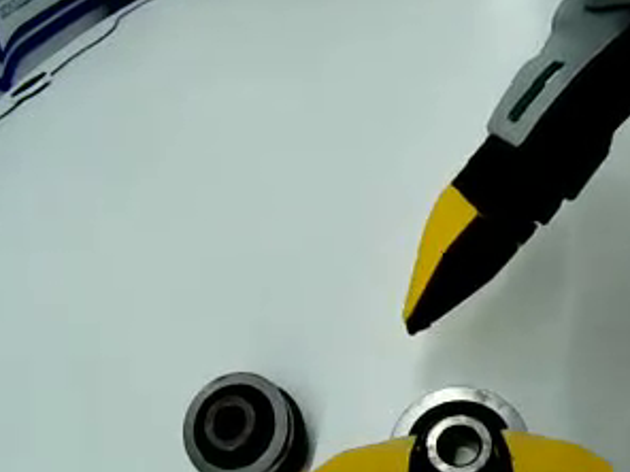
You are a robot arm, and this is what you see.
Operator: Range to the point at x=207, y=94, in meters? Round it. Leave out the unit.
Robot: 0.39
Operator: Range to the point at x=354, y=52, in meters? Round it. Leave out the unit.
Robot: 0.38
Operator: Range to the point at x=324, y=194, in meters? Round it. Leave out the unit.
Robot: 0.24
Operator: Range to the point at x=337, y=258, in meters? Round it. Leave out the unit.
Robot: 0.21
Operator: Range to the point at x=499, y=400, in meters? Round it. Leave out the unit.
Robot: 0.12
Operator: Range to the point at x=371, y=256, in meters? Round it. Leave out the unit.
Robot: 0.20
